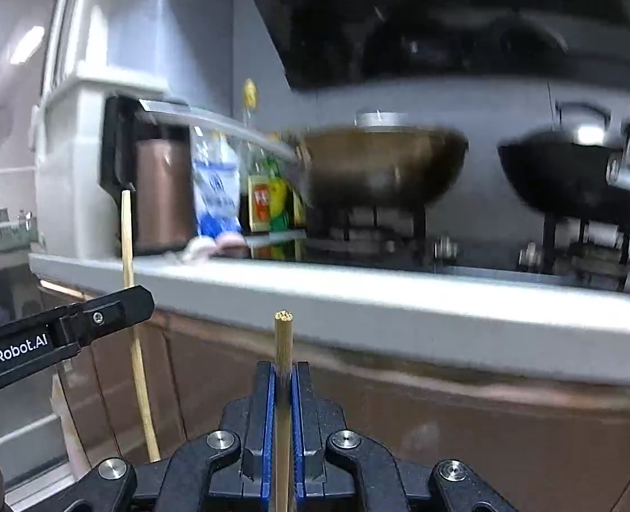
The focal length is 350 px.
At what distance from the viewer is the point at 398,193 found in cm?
49.4

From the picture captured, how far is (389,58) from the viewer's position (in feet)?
2.26

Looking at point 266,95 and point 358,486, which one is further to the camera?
point 266,95

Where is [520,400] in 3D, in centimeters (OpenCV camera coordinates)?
(16.6, 10.9, 22.2)

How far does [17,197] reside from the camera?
29.33 inches

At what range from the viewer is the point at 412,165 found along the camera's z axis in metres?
0.45

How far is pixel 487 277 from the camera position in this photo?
31.2 centimetres

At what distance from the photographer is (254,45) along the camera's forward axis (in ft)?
3.01

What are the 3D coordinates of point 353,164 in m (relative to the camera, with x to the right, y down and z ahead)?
(0.053, -0.124, 0.460)

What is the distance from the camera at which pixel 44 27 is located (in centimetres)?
69.0

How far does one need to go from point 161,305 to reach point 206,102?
708 millimetres

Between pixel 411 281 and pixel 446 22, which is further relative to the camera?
pixel 446 22

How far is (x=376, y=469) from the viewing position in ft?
0.21

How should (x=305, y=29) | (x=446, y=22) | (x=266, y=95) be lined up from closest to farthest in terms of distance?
(x=446, y=22) < (x=305, y=29) < (x=266, y=95)

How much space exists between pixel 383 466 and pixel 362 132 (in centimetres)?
40.7

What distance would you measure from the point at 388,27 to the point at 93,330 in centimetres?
78.8

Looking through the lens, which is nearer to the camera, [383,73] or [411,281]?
[411,281]

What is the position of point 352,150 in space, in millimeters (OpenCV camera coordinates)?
(51, -138, 441)

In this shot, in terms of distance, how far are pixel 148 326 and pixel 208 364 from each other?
0.12 metres

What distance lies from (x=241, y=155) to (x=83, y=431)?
79.5 centimetres

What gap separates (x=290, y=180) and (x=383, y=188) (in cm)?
15.7

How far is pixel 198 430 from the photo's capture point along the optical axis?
16.07 inches

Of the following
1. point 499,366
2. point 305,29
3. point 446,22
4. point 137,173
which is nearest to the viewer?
point 499,366
